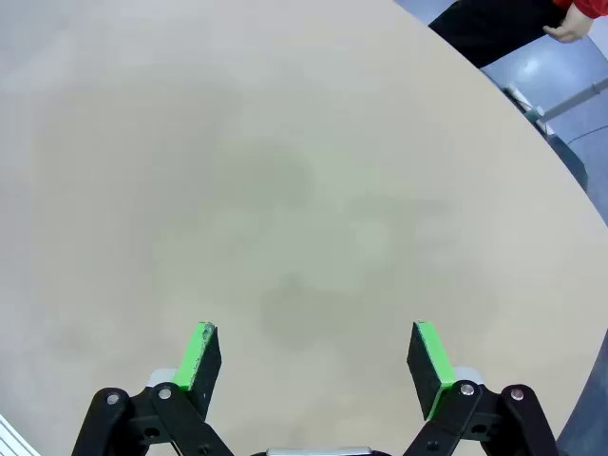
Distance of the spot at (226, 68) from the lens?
Maybe 10.6in.
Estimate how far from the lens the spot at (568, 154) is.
Around 35.5in.
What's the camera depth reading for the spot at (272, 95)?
Estimated at 10.7in.
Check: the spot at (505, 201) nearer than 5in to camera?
nope
